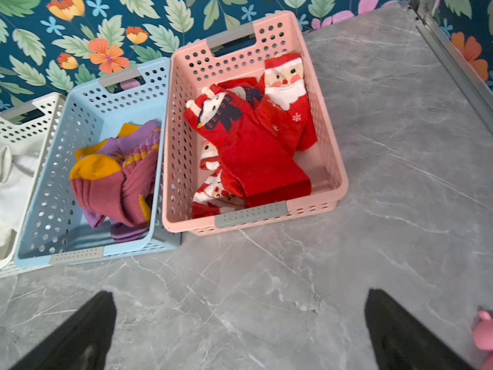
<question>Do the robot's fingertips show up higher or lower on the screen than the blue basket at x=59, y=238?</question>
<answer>The robot's fingertips are lower in the camera image.</answer>
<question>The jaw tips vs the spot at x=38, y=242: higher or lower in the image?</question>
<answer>The jaw tips are lower in the image.</answer>
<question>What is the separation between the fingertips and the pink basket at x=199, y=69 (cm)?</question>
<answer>I'd put it at 42.5 cm.</answer>
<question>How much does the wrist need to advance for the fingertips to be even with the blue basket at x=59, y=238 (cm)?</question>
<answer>24.0 cm along the approach axis.</answer>
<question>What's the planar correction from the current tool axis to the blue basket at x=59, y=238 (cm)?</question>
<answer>You'd move 27.2 cm to the left and 19.4 cm down.</answer>
